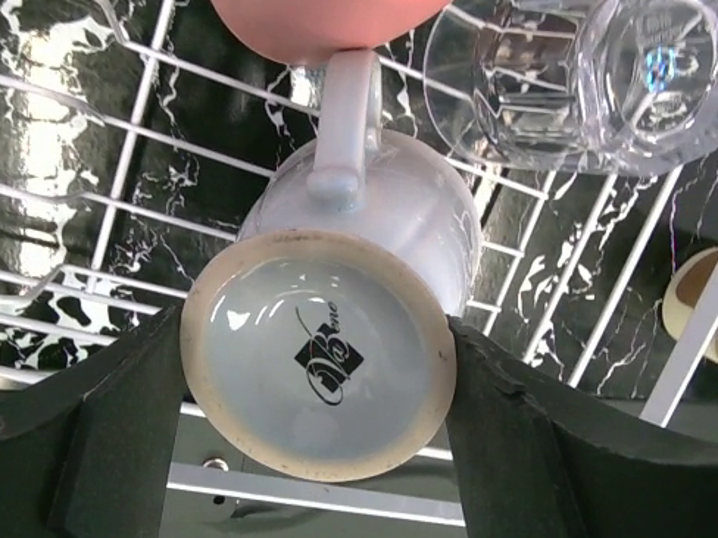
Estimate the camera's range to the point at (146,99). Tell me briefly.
The point at (146,99) lies at roughly 23.5 centimetres from the camera.

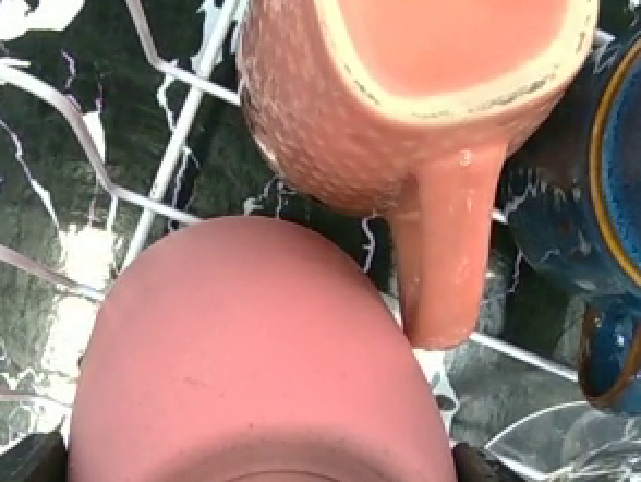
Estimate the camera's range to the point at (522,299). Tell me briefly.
The point at (522,299) lies at roughly 24.9 centimetres from the camera.

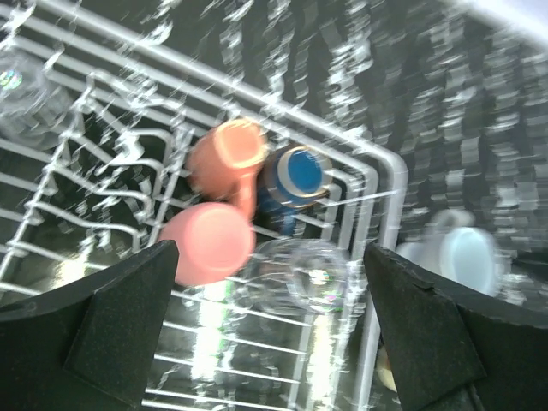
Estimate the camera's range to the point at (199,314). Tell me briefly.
The point at (199,314) lies at roughly 36.1 centimetres from the camera.

